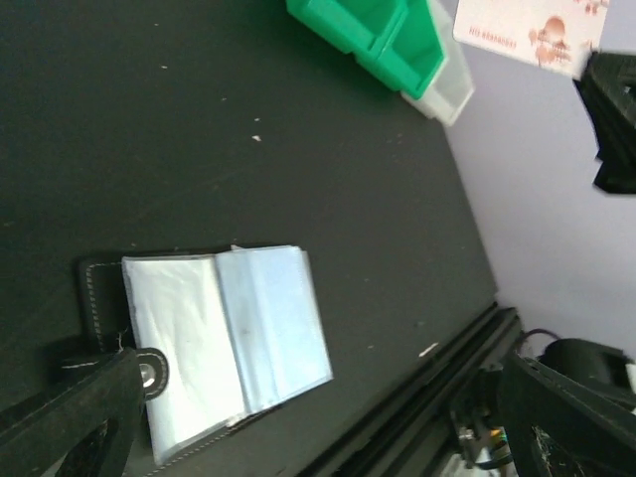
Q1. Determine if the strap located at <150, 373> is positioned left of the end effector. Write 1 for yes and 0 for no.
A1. 1

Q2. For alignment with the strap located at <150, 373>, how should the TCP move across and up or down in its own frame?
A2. Left 7.1 centimetres, down 4.8 centimetres

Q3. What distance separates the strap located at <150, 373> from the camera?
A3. Roughly 16.1 centimetres

